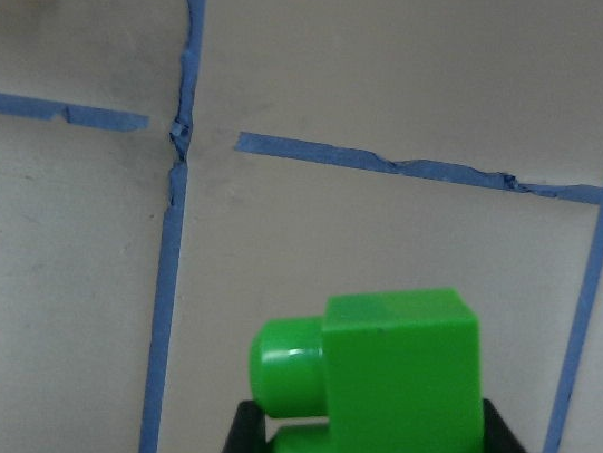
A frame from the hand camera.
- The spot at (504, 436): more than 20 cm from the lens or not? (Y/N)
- N
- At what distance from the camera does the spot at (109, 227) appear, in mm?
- That's 278 mm.
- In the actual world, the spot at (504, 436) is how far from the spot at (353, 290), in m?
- About 0.165 m apart.
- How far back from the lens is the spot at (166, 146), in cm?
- About 27.3 cm.
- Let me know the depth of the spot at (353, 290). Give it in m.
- Looks like 0.288 m.
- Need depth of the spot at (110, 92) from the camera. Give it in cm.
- About 26.8 cm.
